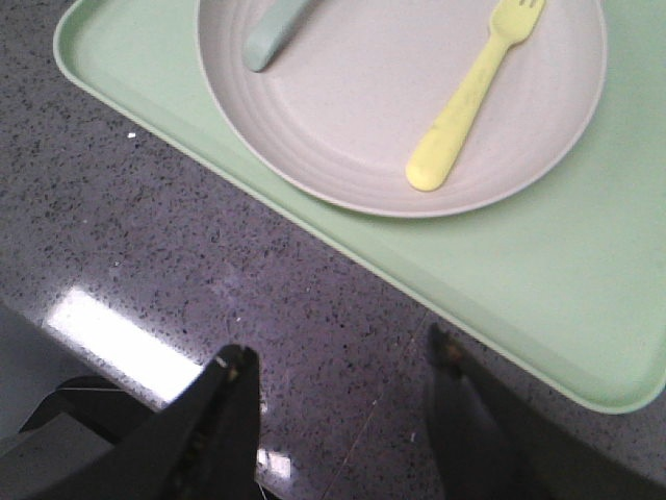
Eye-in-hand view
Q1. Along the line the hand is pointing, how far ahead of the fingertips does the plate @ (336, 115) lie? In mm, please. Answer in JSON.
A1. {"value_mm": 200}

Q2. Along the approach direction, how far is the tray @ (552, 273) past the fingertips? In mm, please. Answer in JSON.
A2. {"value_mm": 154}

Q3. In the approach direction, what's the distance between the fingertips and the fork @ (514, 18)? In mm, please. Answer in JSON.
A3. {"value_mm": 240}

Q4. If I want the fingers aimed exactly at the fork @ (514, 18), how do I shift them without going forward? In mm, please. Answer in JSON. Count right and down as positive.
A4. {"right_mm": 106, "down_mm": -85}

Q5. Check whether the end effector's approach axis comes within 50 millimeters of the tray @ (552, 273). Answer in JSON.
A5. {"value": false}

Q6. Which vertical adjustment, up or down in the camera picture, aims the jaws straight at the plate? Answer in JSON.
A6. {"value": "up"}

